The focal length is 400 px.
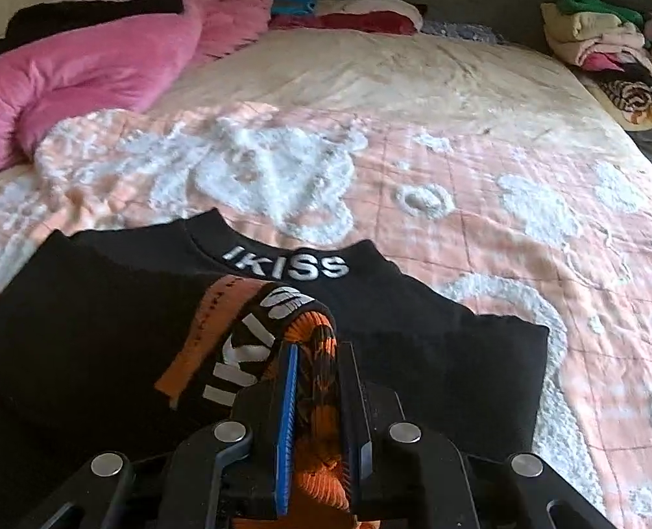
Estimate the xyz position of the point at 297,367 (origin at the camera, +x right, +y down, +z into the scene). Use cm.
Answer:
(-0.7, 2.7, 10.1)

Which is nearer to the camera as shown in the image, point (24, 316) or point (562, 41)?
point (24, 316)

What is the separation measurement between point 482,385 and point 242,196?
28.4cm

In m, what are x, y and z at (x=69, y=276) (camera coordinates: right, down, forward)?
(-0.197, 0.010, 0.261)

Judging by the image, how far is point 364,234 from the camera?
1.137 ft

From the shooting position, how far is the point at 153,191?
1.290 ft

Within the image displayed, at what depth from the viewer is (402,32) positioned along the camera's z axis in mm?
1350

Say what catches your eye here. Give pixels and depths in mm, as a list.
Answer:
- bed [612, 246]: 337 mm
- orange cuff [320, 480]: 92 mm
- black sweater [112, 337]: 215 mm

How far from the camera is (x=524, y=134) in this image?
580 mm

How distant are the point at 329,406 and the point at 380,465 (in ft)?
0.095

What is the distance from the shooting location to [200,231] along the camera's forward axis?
307 millimetres

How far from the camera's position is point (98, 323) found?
0.741 ft

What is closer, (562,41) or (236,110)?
(236,110)

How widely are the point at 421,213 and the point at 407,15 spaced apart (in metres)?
1.467

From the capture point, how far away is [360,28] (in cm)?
137.9

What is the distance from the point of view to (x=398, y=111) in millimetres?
620

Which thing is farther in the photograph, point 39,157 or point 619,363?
point 39,157

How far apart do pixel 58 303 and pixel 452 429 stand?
0.888ft
